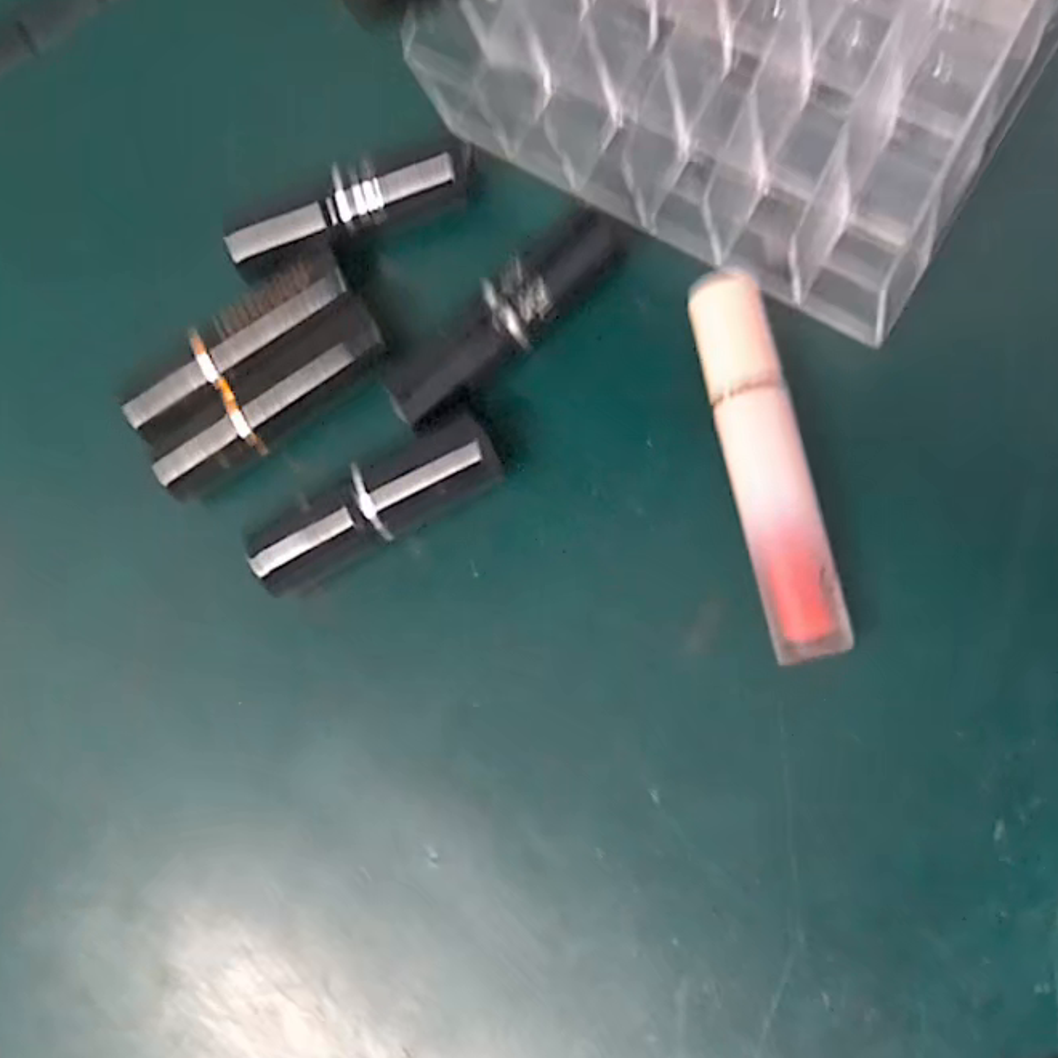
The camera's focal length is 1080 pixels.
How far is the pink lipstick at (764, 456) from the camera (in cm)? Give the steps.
Physical size: about 9.6 cm
Opposite edges: (716, 274), (819, 658)
Size in pixels = sqrt((819 - 716)^2 + (658 - 274)^2) = 398 px
Distance from the camera = focal length * physical size / size in pixels = 1080 * 9.6 / 398 = 26.1 cm
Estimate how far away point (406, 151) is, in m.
0.328
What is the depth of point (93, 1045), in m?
0.308
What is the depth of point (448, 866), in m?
0.288
